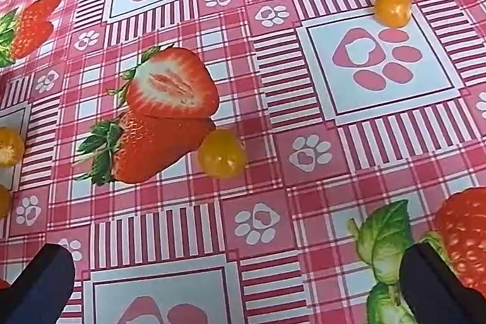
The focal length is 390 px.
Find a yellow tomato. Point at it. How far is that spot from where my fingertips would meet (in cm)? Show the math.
Where the fingertips would meet: at (238, 244), depth ≈ 12.9 cm
Yellow tomato: at (220, 153), depth ≈ 16.9 cm
Ahead = object depth − fingertip depth = 16.9 − 12.9 = 4.0 cm
Right of the fingertips ≈ -0.7 cm
Down from the fingertips ≈ -2.9 cm
Straight-line distance = √(ahead² + right² + down²) = √(4.0² + (-0.7)² + (-2.9)²) = 5.0 cm
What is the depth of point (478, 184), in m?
0.15
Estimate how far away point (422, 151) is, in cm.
16.3
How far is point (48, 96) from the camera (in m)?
0.24
